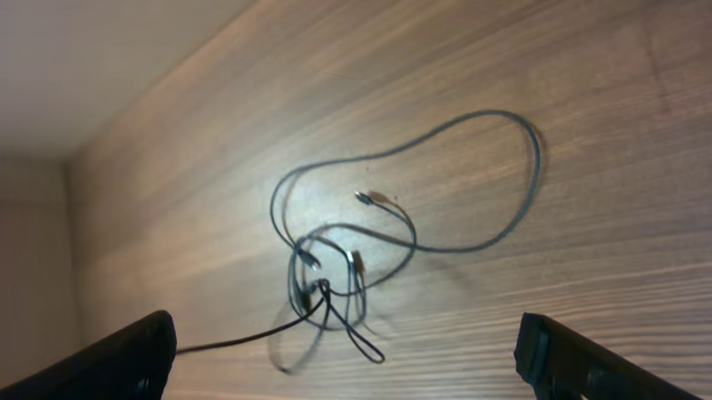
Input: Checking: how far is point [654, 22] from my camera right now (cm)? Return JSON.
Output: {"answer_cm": 31.8}
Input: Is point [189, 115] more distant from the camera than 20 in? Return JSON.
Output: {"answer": true}
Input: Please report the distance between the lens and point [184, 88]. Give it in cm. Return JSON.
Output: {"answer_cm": 65.5}
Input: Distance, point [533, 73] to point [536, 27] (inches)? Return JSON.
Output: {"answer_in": 1.9}
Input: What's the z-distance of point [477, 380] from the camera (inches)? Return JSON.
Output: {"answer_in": 15.2}
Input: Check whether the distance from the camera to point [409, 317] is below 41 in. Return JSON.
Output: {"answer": true}
